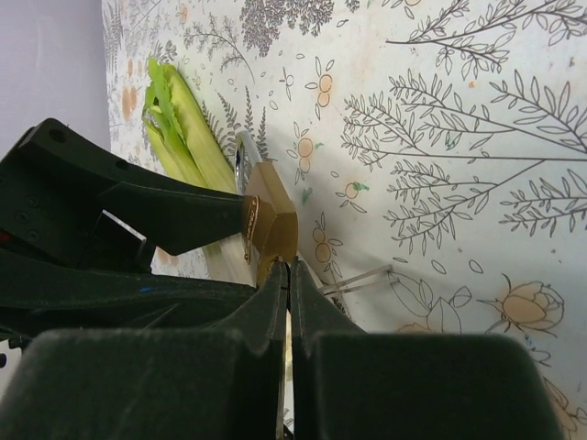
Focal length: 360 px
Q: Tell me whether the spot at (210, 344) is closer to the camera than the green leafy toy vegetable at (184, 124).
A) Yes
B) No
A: A)
